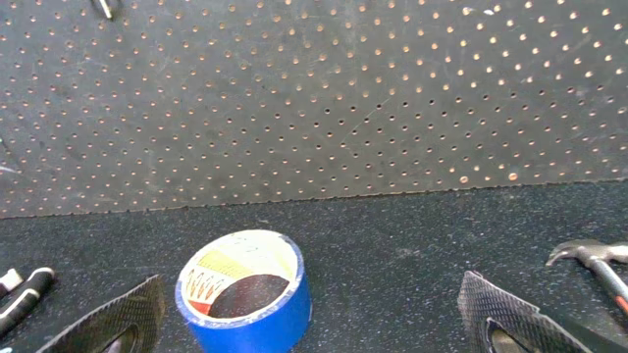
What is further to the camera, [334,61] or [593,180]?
[593,180]

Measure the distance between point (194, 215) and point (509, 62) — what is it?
361 mm

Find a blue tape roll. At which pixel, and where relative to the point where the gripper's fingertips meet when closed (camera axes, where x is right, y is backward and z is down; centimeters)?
(246,295), offset (-5.6, -17.2, 6.8)

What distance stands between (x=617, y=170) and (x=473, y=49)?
0.682 ft

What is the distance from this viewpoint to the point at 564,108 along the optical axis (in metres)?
0.305

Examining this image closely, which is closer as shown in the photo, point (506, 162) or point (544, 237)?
point (544, 237)

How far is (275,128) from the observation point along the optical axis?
1.101 feet

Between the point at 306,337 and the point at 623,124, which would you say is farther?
the point at 623,124

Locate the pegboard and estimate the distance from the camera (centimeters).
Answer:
(314, 109), 32.2 centimeters

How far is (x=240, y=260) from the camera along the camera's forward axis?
27.3 cm

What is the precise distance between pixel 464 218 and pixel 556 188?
0.113m

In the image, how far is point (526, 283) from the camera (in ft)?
0.817

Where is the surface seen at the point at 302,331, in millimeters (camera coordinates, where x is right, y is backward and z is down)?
(-7, -236, 112)

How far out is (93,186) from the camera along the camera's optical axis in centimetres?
38.7

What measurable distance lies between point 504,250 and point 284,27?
0.909 ft

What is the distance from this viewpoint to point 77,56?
1.035 feet

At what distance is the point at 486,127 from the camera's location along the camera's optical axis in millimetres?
319

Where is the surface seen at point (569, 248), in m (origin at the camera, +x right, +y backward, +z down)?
(0.210, -0.260, 0.056)

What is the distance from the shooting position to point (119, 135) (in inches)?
13.87

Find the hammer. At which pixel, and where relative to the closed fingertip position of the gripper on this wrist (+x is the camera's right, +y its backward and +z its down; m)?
(594,264), offset (0.218, -0.147, 0.035)
